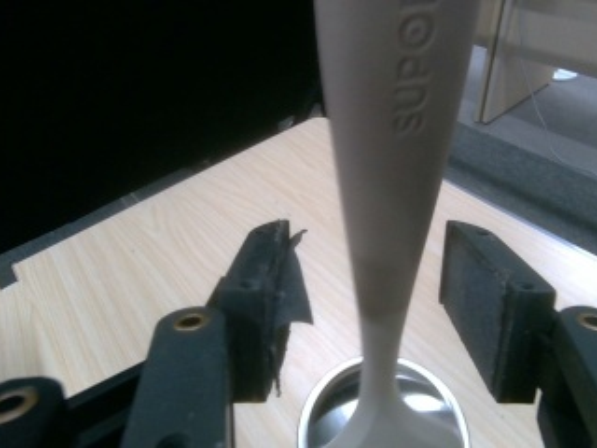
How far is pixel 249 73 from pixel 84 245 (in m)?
0.44

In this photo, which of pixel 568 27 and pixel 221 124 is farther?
pixel 568 27

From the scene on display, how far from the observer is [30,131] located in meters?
0.66

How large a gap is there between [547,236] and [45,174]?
0.77 meters

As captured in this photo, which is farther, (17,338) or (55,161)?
(55,161)

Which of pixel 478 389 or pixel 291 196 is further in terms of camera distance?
pixel 291 196

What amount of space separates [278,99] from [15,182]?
1.598ft

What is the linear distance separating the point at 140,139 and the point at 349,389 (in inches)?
22.90

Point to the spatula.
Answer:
[392, 168]

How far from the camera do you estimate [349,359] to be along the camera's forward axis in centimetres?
40.8

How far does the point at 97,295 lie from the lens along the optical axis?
51.5 cm

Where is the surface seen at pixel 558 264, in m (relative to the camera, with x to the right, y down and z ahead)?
(0.308, 0.048, 0.456)

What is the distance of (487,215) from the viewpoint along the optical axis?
528 mm

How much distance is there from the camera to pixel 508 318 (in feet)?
0.24

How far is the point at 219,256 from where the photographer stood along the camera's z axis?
1.757 ft

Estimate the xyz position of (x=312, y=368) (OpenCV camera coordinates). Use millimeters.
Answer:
(15, 145, 406)

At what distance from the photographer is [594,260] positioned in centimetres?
45.5

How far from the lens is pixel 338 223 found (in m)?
0.55
